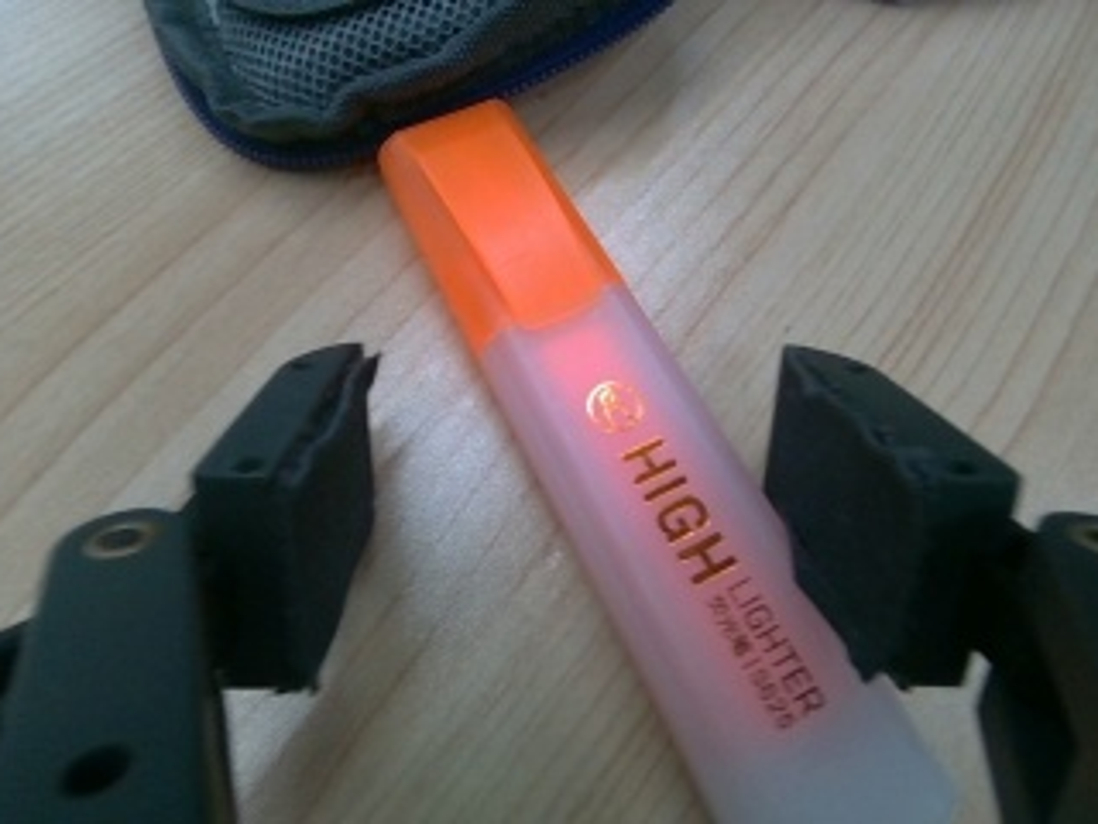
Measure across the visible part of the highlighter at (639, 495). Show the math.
Physical span ≈ 2.4 cm
Edges: (571, 540), (724, 442)
Span in the image = sqrt((724 - 571)^2 + (540 - 442)^2) = 182 px
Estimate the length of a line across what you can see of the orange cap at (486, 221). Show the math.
Physical span ≈ 2.3 cm
Edges: (423, 255), (557, 185)
Span in the image = sqrt((557 - 423)^2 + (255 - 185)^2) = 151 px
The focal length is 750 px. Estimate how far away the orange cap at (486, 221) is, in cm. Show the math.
Distance from the camera = focal length * physical span / span in the image = 750 * 2.3 / 151 = 11.4 cm
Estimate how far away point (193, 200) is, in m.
0.126
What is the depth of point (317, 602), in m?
0.075
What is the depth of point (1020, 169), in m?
0.135
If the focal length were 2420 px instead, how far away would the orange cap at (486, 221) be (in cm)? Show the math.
Distance from the camera = focal length * physical span / span in the image = 2420 * 2.3 / 151 = 36.9 cm
